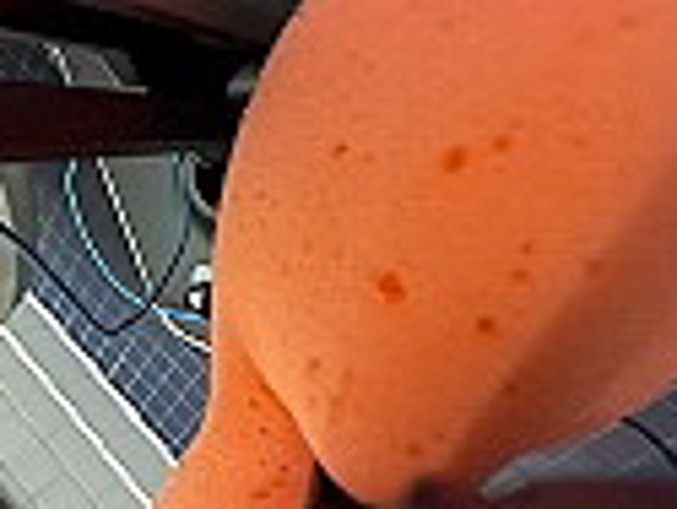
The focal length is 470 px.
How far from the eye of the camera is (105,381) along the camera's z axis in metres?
0.986

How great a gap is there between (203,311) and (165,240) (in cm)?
8.2

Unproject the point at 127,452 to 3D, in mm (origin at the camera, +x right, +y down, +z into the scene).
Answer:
(-436, 410, 926)

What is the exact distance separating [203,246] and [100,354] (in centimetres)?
70.2

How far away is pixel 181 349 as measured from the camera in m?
0.866

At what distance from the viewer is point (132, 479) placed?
2.951ft

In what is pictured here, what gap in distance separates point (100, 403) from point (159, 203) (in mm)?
719

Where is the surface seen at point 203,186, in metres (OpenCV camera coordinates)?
(-0.117, -0.059, 0.399)

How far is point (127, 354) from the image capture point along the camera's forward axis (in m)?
0.932

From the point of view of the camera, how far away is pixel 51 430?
0.873m

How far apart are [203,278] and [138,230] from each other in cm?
9.3

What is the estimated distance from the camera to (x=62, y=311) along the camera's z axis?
0.989 meters

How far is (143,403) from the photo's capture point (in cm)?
95.3

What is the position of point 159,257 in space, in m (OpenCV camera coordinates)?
(-0.178, 0.003, 0.455)

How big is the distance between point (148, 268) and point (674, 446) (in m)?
0.653

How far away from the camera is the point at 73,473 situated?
846 mm

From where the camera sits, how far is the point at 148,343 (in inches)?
35.25

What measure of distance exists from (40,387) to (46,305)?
193 mm
